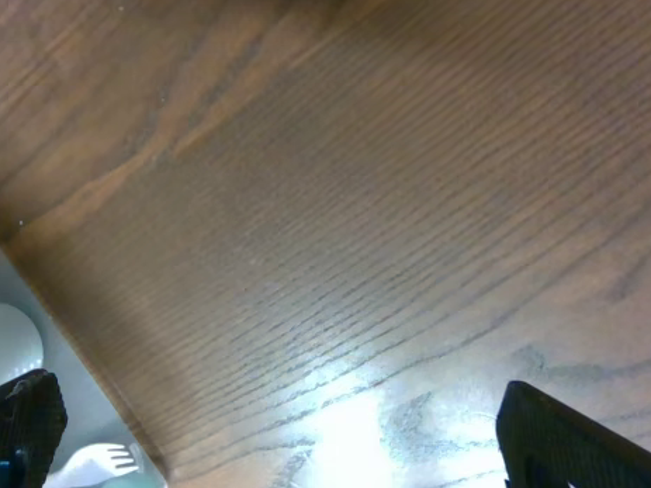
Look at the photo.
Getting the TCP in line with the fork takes 11.3cm to the left and 17.8cm down.
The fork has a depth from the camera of 29.5cm.
